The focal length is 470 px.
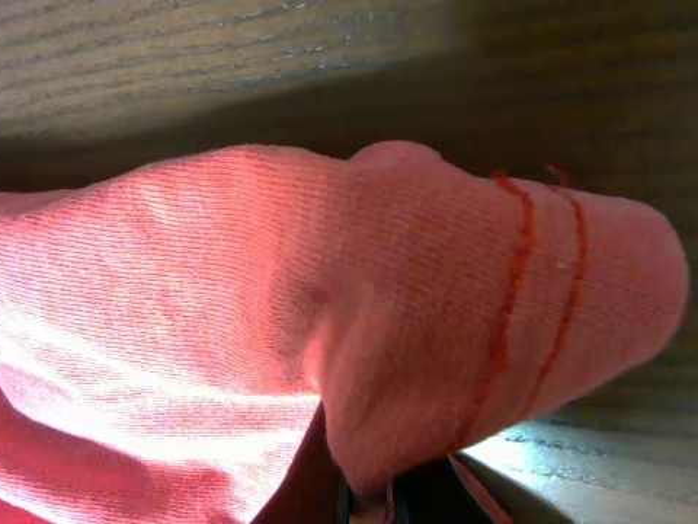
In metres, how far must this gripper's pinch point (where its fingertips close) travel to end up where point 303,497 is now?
0.038

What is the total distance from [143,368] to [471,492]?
8.0 cm

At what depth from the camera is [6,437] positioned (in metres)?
0.141

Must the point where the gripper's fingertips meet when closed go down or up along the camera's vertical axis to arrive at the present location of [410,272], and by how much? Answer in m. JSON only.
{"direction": "up", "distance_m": 0.033}

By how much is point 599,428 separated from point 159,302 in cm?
9.1

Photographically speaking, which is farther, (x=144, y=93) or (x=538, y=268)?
(x=144, y=93)

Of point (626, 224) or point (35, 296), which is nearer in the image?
point (626, 224)

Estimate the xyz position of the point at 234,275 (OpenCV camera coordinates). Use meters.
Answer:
(-0.022, 0.003, 0.091)

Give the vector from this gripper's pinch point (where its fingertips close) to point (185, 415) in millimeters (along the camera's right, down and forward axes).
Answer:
(-43, 2, 20)

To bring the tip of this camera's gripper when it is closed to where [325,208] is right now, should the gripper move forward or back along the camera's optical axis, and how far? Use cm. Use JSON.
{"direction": "back", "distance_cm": 2.0}

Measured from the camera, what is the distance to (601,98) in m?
0.066

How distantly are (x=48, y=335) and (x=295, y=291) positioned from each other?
0.238ft

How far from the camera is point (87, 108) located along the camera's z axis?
0.098 meters

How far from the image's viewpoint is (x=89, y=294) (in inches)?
4.20

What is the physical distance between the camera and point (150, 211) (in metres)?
0.095

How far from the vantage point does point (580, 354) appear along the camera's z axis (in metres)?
0.070

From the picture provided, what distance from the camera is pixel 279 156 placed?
3.18 inches

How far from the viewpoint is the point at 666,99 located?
64mm

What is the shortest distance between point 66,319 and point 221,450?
48 mm

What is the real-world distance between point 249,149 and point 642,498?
0.097 meters

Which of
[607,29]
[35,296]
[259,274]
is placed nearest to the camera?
[607,29]

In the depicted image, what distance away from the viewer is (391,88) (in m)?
0.076

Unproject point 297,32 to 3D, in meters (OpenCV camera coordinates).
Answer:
(-0.008, -0.038, 0.078)

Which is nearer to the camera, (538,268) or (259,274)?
(538,268)

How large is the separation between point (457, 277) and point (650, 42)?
4.2cm

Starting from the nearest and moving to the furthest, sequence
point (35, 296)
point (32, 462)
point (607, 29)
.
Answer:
point (607, 29) → point (35, 296) → point (32, 462)

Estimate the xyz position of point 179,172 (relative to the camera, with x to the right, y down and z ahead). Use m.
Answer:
(-0.032, -0.017, 0.090)
